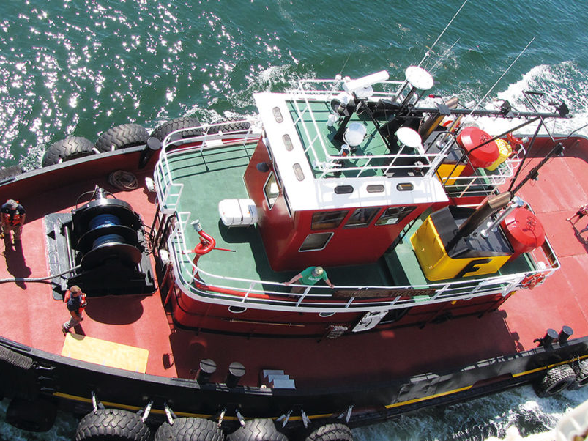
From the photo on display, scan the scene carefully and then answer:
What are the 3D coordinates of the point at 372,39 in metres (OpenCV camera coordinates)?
(2.93, -6.75, 20.72)

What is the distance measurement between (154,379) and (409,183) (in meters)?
5.16

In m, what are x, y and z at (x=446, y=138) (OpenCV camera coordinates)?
(3.01, -1.63, 10.90)

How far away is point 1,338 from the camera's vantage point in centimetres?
832

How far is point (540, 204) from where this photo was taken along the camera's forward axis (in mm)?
14061

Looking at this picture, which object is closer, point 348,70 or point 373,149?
point 373,149

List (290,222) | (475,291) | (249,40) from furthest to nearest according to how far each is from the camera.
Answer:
(249,40), (475,291), (290,222)

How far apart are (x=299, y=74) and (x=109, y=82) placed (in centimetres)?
611

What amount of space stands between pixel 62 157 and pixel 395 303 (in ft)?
23.9

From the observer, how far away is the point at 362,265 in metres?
10.2

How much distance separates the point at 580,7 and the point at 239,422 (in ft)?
82.2

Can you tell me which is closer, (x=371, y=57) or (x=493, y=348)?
(x=493, y=348)

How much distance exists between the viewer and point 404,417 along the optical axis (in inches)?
484

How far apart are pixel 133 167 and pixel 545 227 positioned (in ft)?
32.5

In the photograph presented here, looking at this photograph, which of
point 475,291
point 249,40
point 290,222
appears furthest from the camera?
point 249,40

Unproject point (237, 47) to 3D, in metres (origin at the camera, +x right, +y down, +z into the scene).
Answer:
(-1.93, -5.90, 19.02)

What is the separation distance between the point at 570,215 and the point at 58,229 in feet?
39.6

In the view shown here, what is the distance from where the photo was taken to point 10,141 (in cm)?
1532

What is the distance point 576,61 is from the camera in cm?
2248

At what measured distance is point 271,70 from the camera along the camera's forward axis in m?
18.6

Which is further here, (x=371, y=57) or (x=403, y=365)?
(x=371, y=57)

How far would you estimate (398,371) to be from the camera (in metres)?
10.7

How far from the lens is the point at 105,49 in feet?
58.6
